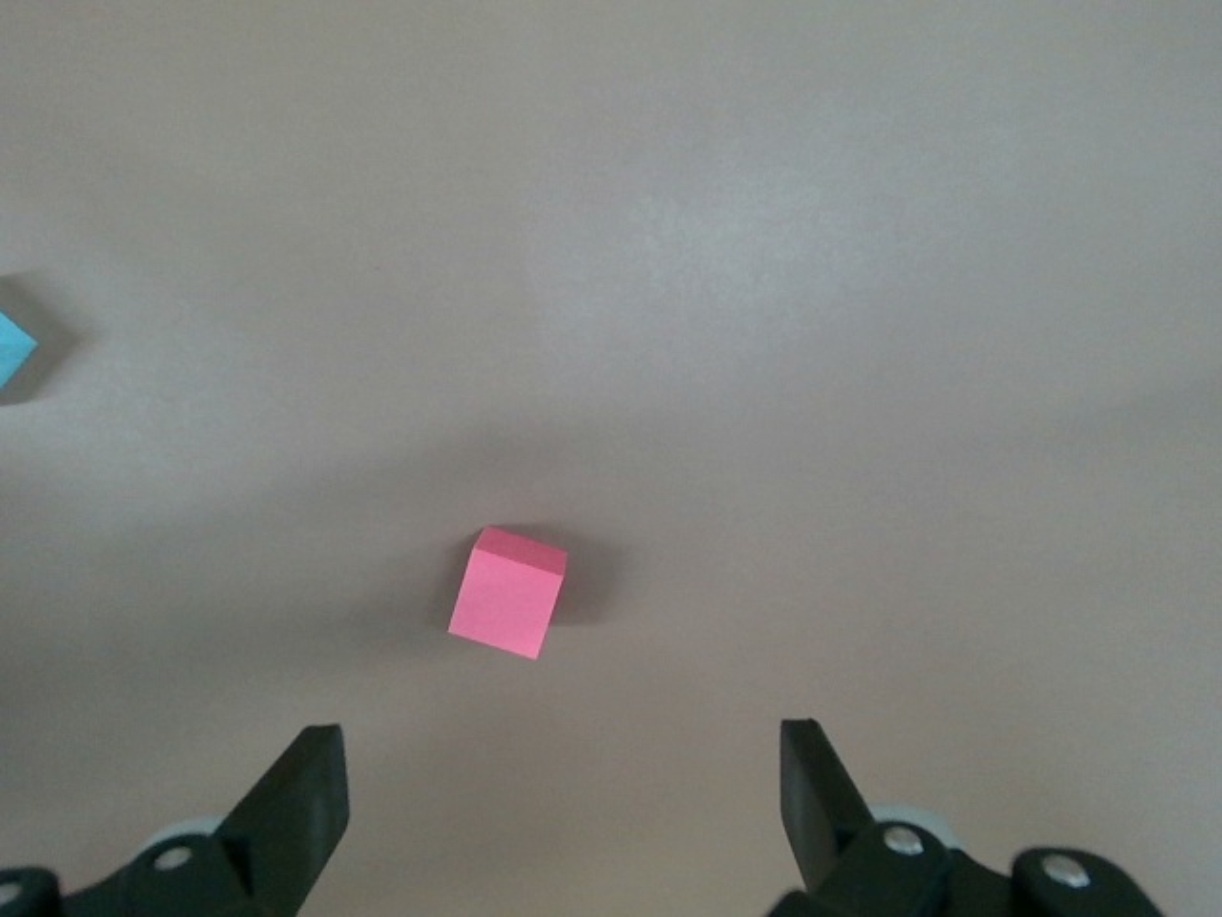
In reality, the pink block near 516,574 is 6 centimetres wide.
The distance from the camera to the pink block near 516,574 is 46 centimetres.
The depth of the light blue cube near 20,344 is 48 centimetres.
